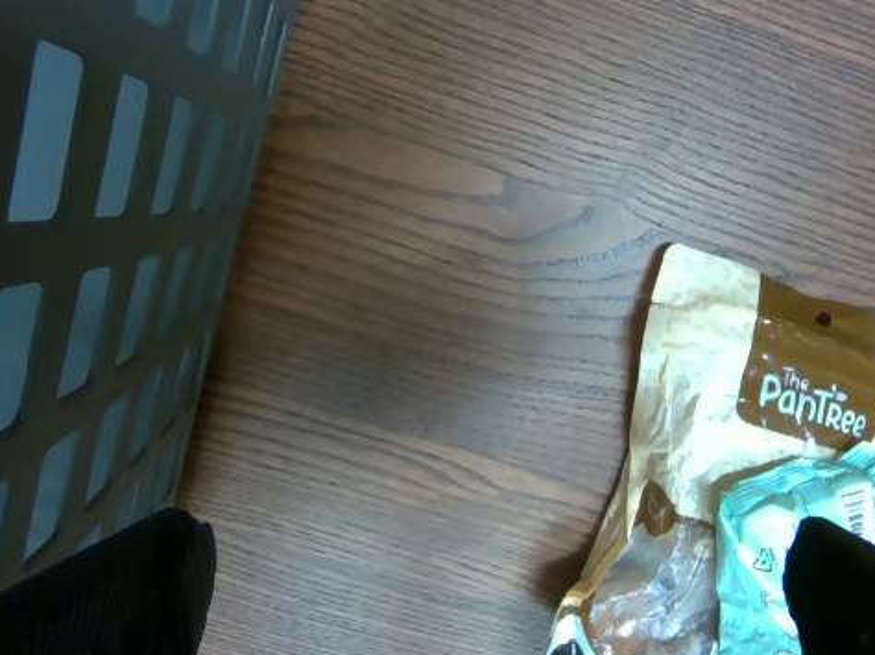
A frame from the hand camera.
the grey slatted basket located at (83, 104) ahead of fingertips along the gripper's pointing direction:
0.035 metres.
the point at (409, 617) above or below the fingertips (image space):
Below.
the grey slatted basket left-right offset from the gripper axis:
Left by 0.067 metres.
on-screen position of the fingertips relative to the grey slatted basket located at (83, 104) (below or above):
Below.
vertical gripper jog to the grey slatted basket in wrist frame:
Up by 0.063 metres.
